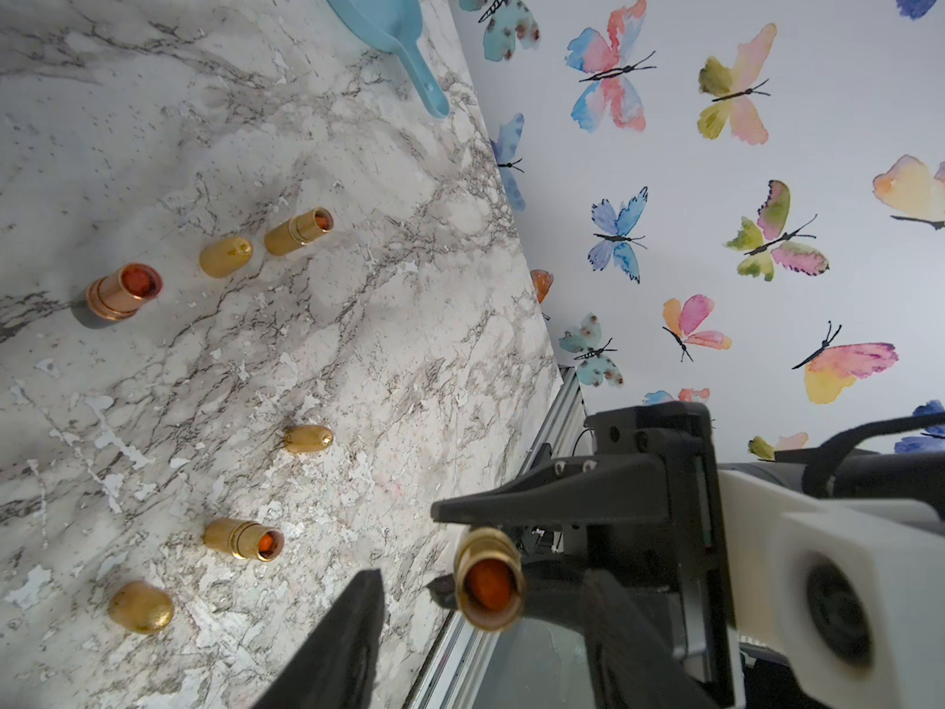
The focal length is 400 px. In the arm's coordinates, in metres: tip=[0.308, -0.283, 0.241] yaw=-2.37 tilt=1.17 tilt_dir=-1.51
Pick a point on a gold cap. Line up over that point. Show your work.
Gold cap: at (142, 609)
Spot straight below the gripper: (133, 536)
Error right in the picture ≈ 0.001 m
Error up in the picture ≈ -0.029 m
Picture right, in the arm's axes = (cos(yaw), sin(yaw)) = (cos(-2.37), sin(-2.37)) = (-0.717, -0.697)
Picture up, in the arm's axes = (-sin(yaw), cos(yaw)) = (0.697, -0.717)
Move = error right * picture right + error up * picture up = 0.001 * (-0.717, -0.697) + (-0.029) * (0.697, -0.717) = (-0.021, 0.020) m
New position = tip + move = (0.308, -0.283) + (-0.021, 0.020) = (0.287, -0.263) m
Length of the move = sqrt((-0.021)^2 + 0.020^2) = 0.029 m
Lined up before moving (within 0.02 m)? 0.029 >= 0.02, so no
